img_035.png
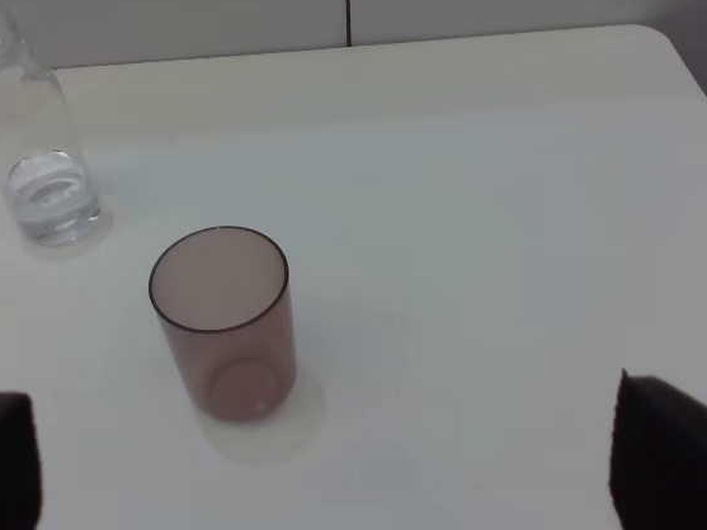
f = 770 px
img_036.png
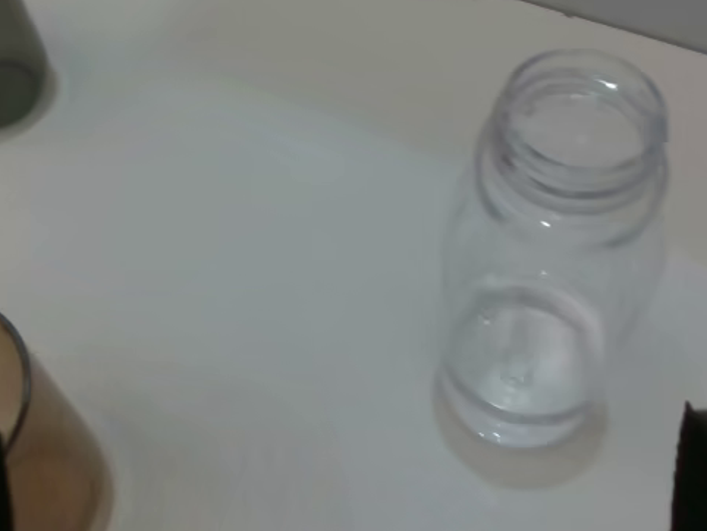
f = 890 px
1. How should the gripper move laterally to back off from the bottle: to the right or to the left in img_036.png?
Left.
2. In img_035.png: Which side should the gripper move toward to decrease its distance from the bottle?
Left.
